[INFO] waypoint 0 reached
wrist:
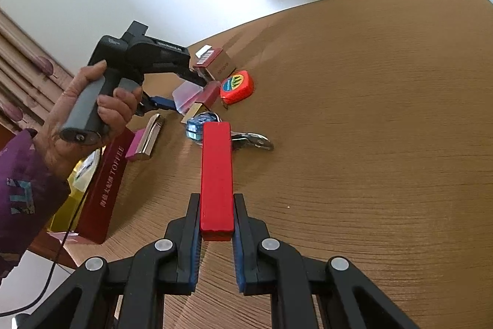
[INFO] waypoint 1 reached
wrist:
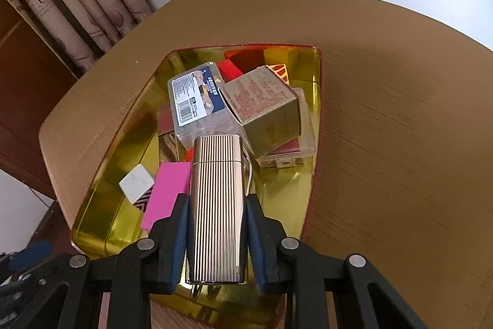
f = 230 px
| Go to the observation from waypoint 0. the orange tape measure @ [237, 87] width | 4.9 centimetres. |
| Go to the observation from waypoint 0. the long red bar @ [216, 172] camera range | 10.3 centimetres. |
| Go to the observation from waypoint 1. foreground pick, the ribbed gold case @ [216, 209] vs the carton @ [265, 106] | The ribbed gold case. |
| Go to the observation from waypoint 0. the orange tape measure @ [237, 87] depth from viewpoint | 29.0 centimetres. |
